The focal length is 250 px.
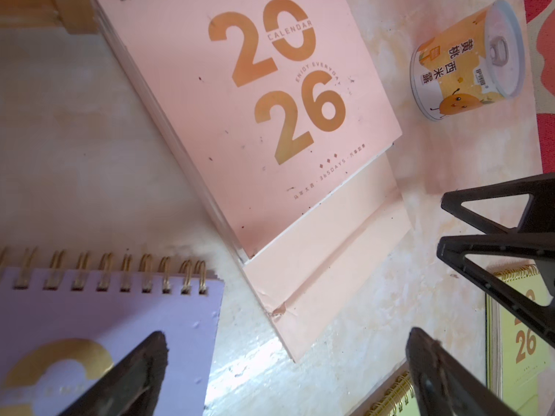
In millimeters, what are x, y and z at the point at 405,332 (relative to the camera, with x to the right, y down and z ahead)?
(117, 106, 224)

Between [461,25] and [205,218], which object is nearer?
[205,218]

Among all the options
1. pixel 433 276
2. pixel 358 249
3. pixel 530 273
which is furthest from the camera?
pixel 530 273

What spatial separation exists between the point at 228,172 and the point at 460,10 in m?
0.35

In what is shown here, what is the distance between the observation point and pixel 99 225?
0.381ft

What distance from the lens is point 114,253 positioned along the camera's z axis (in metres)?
0.12

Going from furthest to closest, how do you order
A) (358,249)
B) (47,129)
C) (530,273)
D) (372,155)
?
(530,273), (358,249), (372,155), (47,129)

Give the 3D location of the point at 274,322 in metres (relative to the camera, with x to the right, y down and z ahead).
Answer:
(-0.002, 0.067, 0.157)

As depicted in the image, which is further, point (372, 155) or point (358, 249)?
point (358, 249)

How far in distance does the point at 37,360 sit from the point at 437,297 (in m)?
0.30

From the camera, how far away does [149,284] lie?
0.380ft

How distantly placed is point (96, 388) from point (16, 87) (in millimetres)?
115

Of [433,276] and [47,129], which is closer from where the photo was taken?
[47,129]

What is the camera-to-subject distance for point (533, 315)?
0.13 m

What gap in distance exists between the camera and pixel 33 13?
0.09m

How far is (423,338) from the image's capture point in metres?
0.09

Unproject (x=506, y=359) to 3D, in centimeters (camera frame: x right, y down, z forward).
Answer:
(27.7, 17.2, 29.5)

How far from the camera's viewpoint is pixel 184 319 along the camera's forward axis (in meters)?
0.12

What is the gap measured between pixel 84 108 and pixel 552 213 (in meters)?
0.29

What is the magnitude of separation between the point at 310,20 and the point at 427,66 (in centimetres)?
13.0

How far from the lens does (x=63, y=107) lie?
110 millimetres

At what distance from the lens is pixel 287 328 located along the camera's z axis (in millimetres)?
162

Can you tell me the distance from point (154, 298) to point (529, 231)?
24.6cm
